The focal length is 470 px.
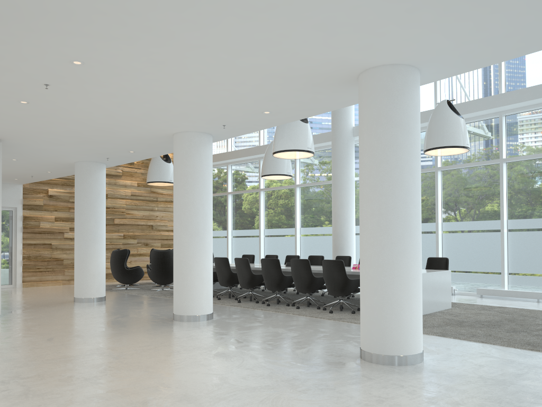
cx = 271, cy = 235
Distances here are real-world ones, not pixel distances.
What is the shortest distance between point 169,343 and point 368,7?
14.3ft

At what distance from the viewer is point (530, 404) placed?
3615mm

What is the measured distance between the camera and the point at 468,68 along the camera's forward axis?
196 inches

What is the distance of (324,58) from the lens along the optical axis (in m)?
4.70

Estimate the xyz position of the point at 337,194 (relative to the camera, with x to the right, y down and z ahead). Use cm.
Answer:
(187, -118, 1321)

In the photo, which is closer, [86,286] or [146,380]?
[146,380]

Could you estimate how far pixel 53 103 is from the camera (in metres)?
6.15

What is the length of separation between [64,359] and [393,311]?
3.56m

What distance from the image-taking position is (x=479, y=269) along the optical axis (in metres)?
11.3

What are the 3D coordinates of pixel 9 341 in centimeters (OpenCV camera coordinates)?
(-341, 137, 613)

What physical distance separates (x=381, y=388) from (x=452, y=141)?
20.9ft

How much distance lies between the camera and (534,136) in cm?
1043

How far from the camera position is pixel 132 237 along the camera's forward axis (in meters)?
16.6

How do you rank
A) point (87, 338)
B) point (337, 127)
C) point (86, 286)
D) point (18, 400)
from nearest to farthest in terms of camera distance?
point (18, 400)
point (87, 338)
point (86, 286)
point (337, 127)

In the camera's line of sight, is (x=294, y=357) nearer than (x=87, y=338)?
Yes

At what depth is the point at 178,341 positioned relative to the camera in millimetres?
6088

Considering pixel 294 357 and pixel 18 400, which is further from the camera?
pixel 294 357

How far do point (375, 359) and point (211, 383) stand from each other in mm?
1756

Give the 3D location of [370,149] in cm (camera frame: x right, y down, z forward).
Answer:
(105, -91, 496)

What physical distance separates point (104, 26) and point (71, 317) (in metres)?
5.59

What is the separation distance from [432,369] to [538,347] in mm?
1793

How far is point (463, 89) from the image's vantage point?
38.1 feet

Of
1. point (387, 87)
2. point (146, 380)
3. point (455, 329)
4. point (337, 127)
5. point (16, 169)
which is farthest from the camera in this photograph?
point (337, 127)
